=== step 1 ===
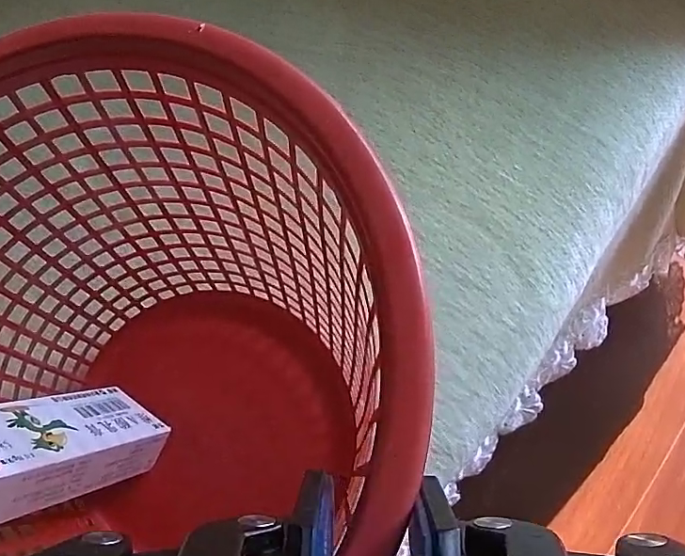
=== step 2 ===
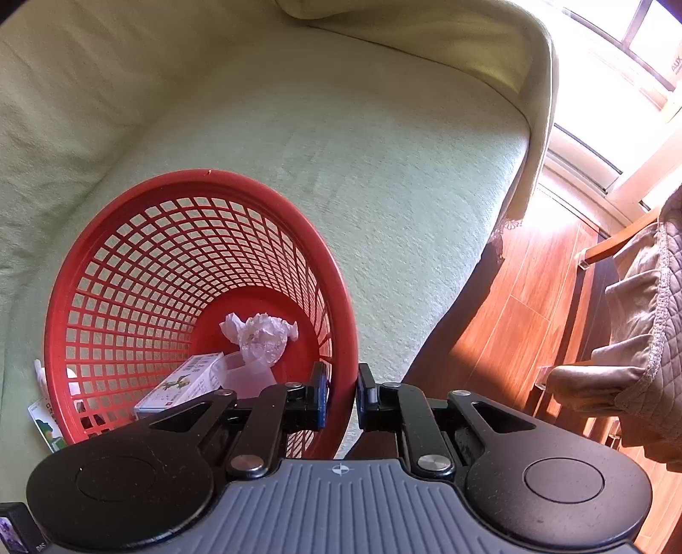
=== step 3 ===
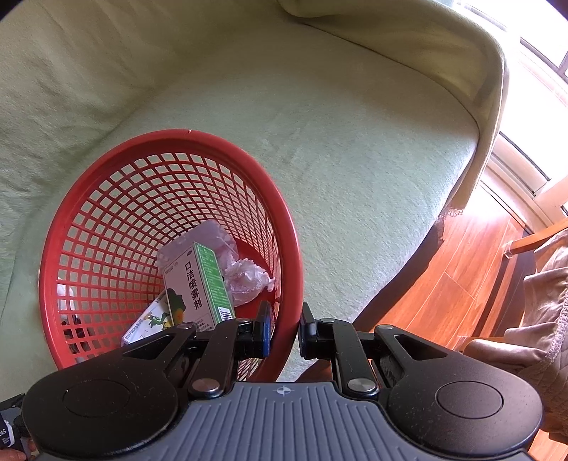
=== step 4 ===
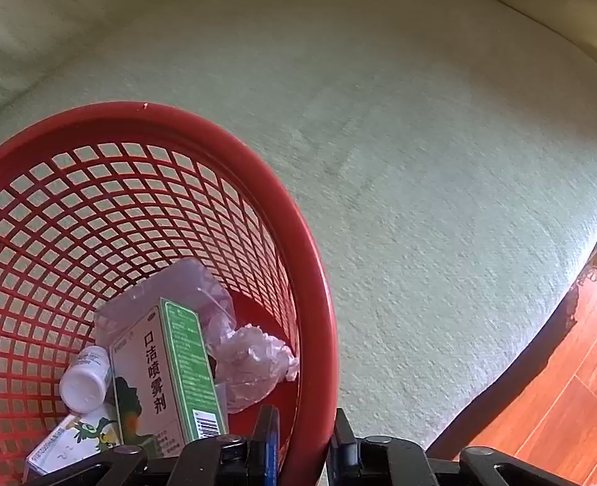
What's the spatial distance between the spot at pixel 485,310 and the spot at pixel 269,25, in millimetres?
359 millimetres.
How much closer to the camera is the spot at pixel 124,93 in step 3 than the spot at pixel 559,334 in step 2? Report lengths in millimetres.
311 millimetres.
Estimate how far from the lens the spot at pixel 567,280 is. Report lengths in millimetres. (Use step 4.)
398 millimetres.
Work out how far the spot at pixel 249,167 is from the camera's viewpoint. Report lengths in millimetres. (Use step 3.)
122 millimetres.
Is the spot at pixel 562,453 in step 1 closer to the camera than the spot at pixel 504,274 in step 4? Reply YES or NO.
NO.
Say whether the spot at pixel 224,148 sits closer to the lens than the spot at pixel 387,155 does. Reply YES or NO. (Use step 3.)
YES.
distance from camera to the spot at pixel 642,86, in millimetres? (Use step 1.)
409 millimetres.
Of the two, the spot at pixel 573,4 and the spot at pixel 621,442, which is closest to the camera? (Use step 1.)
The spot at pixel 573,4.
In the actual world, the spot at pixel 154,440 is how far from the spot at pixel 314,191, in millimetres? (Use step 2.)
355 millimetres.
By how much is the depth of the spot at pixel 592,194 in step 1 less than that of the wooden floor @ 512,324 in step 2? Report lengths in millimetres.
338 millimetres.
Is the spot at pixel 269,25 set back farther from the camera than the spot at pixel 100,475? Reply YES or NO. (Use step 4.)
YES.
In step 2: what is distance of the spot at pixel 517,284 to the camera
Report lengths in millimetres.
747 millimetres.
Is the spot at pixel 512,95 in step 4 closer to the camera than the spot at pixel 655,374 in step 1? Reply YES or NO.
YES.
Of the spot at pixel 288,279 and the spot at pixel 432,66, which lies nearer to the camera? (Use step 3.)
The spot at pixel 288,279.
